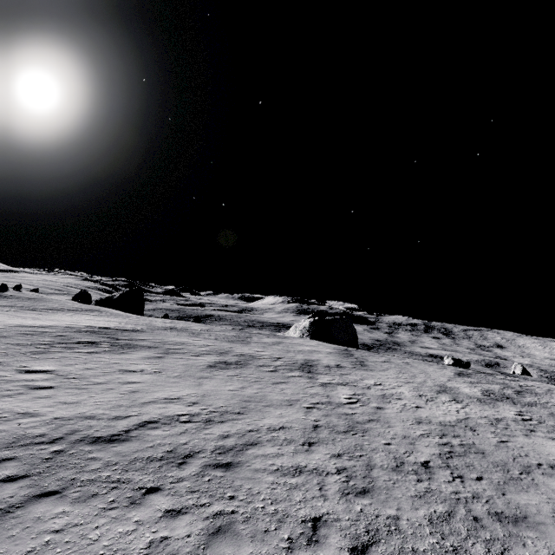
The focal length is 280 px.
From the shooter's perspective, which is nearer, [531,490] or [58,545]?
[58,545]

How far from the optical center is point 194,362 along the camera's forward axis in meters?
22.0

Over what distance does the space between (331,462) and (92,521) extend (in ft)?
22.5

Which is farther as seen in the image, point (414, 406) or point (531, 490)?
point (414, 406)

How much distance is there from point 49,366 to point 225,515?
615 inches

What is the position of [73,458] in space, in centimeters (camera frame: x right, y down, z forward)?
(-577, 511, 784)

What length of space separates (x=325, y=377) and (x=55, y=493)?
18933 mm

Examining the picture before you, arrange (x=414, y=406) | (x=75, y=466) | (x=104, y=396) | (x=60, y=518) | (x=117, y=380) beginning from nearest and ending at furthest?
(x=60, y=518)
(x=75, y=466)
(x=104, y=396)
(x=117, y=380)
(x=414, y=406)

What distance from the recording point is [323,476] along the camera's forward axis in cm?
853

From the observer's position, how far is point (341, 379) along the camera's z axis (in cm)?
2275

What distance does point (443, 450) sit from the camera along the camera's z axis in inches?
455

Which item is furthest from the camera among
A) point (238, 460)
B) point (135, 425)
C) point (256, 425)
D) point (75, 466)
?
point (256, 425)

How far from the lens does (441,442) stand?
40.5 ft

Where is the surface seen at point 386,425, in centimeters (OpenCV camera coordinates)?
(534, 726, 1362)

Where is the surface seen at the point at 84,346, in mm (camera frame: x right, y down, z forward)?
(-15503, 5539, 22297)

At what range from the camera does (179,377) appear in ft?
57.2

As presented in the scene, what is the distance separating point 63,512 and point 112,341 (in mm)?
22646

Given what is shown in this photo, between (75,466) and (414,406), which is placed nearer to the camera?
(75,466)

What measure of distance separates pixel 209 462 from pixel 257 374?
41.6ft

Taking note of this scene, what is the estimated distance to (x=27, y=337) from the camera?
886 inches

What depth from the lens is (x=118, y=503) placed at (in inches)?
251

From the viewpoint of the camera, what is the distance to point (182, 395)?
46.5 ft

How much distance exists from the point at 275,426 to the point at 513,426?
14.3 m
